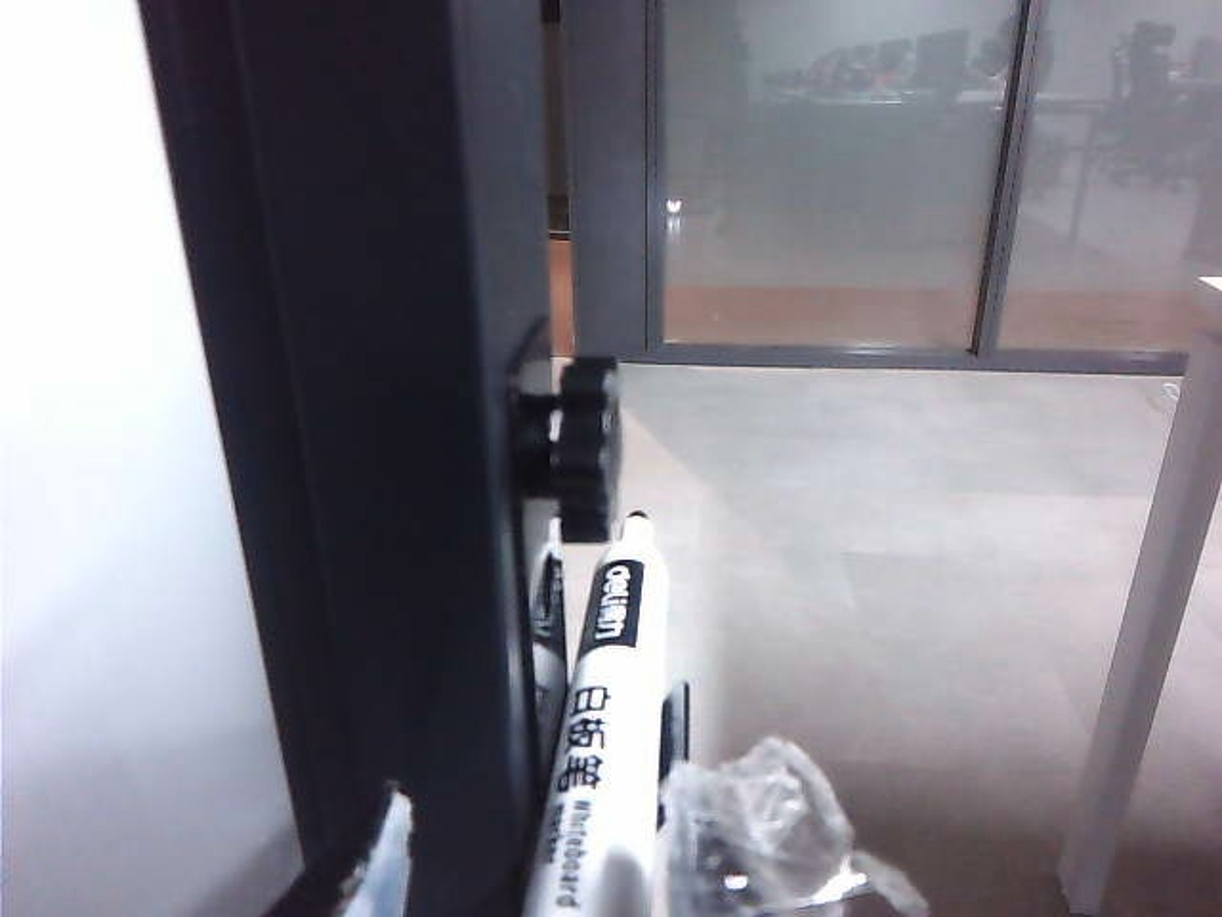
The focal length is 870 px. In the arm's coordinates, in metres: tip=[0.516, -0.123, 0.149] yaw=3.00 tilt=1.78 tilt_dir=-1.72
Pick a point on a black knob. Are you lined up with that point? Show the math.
Black knob: at (575, 446)
Where the gripper would land if lowered straight down: (540, 793)
Gap right in the picture ≈ 0.004 m
Gap up in the picture ≈ 0.011 m
Picture right, in the arm's axes = (cos(yaw), sin(yaw)) = (cos(3.00), sin(3.00)) = (-0.990, 0.141)
Picture up, in the arm's axes = (-sin(yaw), cos(yaw)) = (-0.141, -0.990)
Move = gap right * picture right + gap up * picture up = 0.004 * (-0.990, 0.141) + 0.011 * (-0.141, -0.990) = (-0.006, -0.010) m
Target = tip + move = (0.516, -0.123) + (-0.006, -0.010) = (0.510, -0.133) m
Distance to move = sqrt((-0.006)^2 + (-0.010)^2) = 0.012 m
Lined up (within 0.02 m)? 0.012 < 0.02, so yes
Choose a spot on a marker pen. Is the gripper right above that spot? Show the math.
Marker pen: at (608, 709)
Where the gripper would land if lowered straight down: (540, 793)
Gap right in the picture ≈ 0.007 m
Gap up in the picture ≈ 0.023 m
Picture right, in the arm's axes = (cos(yaw), sin(yaw)) = (cos(3.00), sin(3.00)) = (-0.990, 0.141)
Picture up, in the arm's axes = (-sin(yaw), cos(yaw)) = (-0.141, -0.990)
Move = gap right * picture right + gap up * picture up = 0.007 * (-0.990, 0.141) + 0.023 * (-0.141, -0.990) = (-0.010, -0.022) m
Target = tip + move = (0.516, -0.123) + (-0.010, -0.022) = (0.506, -0.145) m
Distance to move = sqrt((-0.010)^2 + (-0.022)^2) = 0.024 m
Lined up (within 0.02 m)? 0.024 >= 0.02, so no
